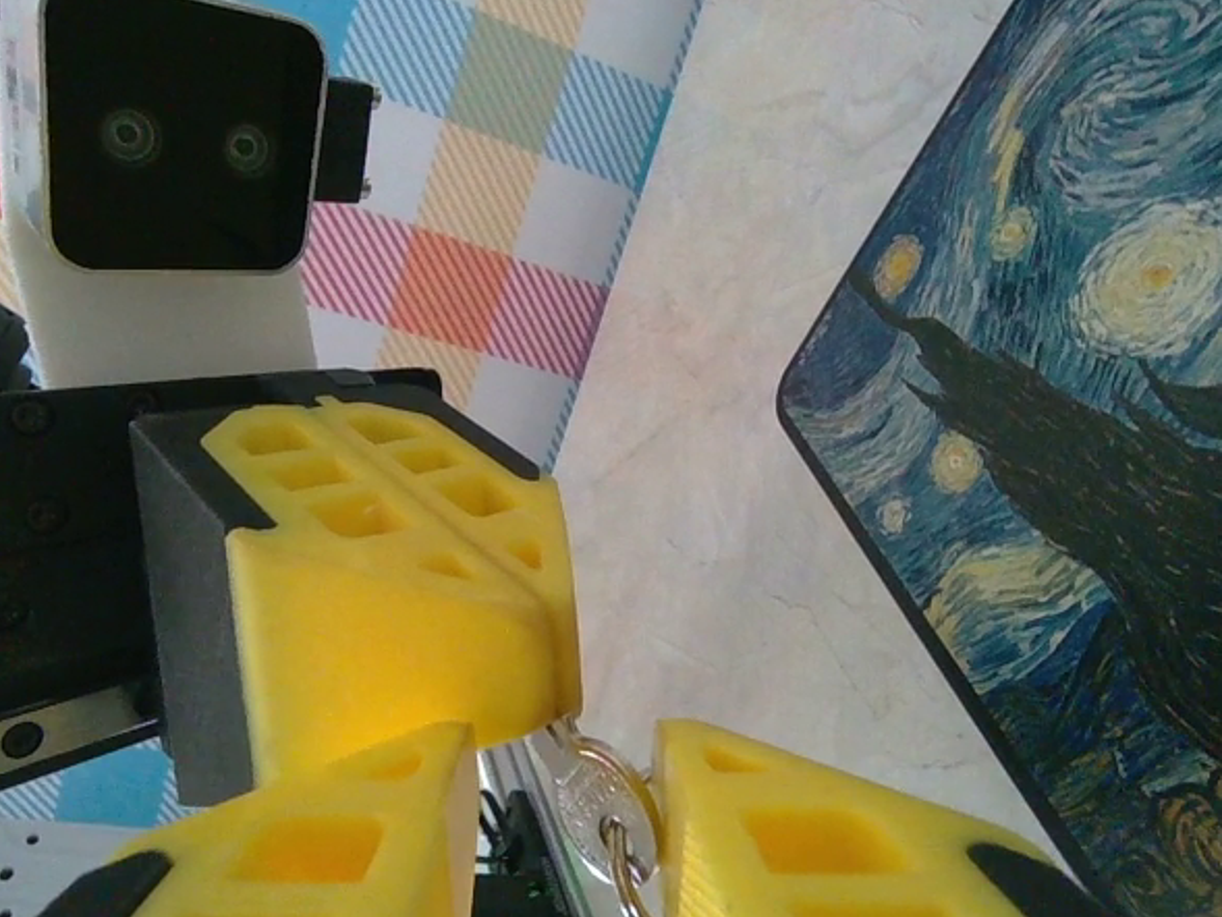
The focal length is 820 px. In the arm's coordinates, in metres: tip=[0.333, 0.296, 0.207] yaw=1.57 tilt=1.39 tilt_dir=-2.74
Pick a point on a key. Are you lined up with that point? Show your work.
Key: at (602, 789)
Spot straight below the gripper: (561, 762)
Error right in the picture ≈ 0.003 m
Error up in the picture ≈ -0.003 m
Picture right, in the arm's axes = (cos(yaw), sin(yaw)) = (cos(1.57), sin(1.57)) = (0.001, 1.000)
Picture up, in the arm's axes = (-sin(yaw), cos(yaw)) = (-1.000, 0.001)
Move = error right · picture right + error up · picture up = 0.003 · (0.001, 1.000) + (-0.003) · (-1.000, 0.001) = (0.003, 0.003) m
Target = tip + move = (0.333, 0.296) + (0.003, 0.003) = (0.336, 0.299) m
Length of the move = √(0.003² + 0.003²) = 0.004 m
Lined up (within 0.02 m)? 0.004 < 0.02, so yes
